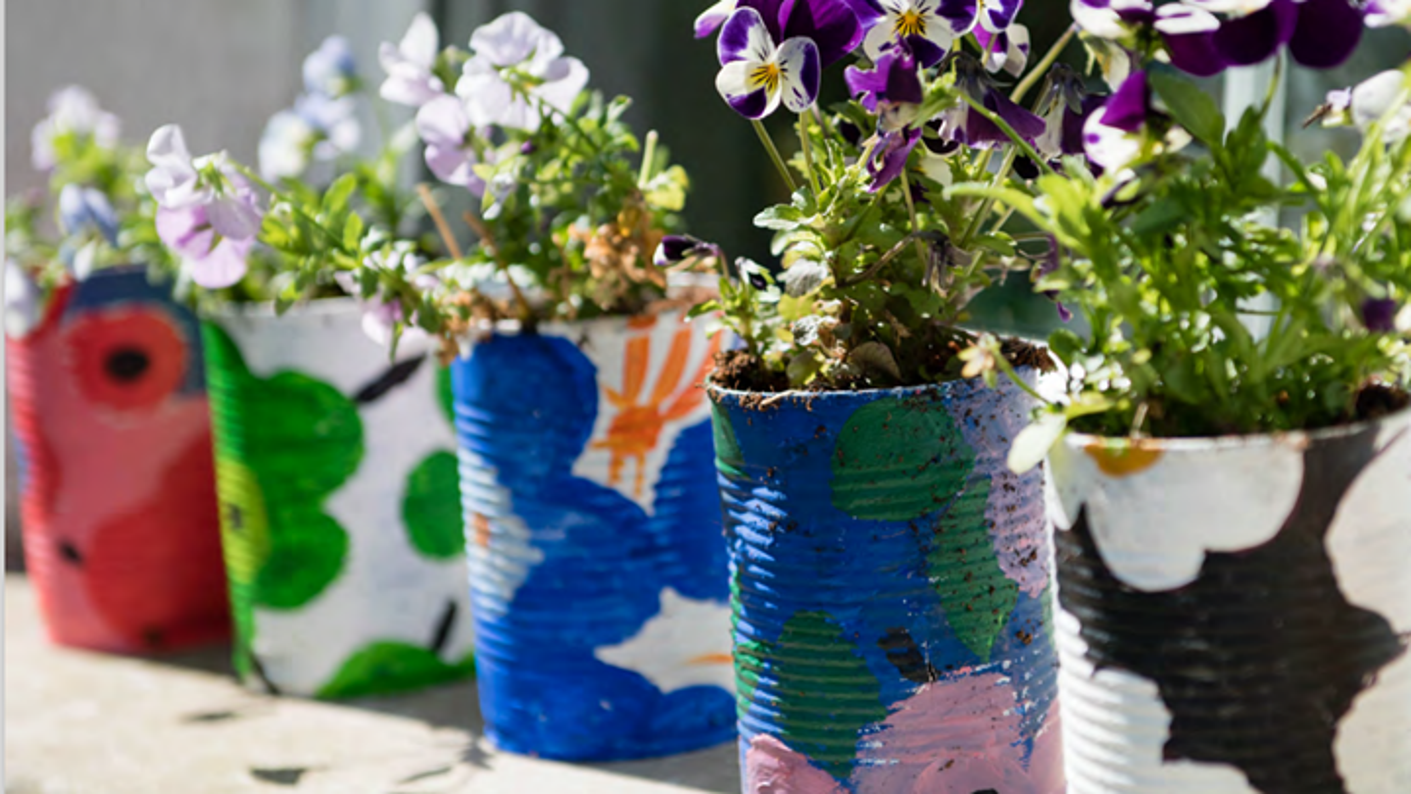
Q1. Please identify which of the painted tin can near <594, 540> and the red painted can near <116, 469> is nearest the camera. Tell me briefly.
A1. The painted tin can, I think.

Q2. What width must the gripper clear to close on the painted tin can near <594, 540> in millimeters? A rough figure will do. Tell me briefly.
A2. 62 mm

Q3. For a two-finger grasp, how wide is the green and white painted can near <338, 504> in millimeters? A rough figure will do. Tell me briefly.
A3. Close to 66 mm.

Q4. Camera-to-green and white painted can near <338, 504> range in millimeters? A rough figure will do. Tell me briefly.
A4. About 655 mm from the camera.

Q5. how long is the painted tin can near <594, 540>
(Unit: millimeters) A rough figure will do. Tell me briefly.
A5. My estimate is 109 mm.

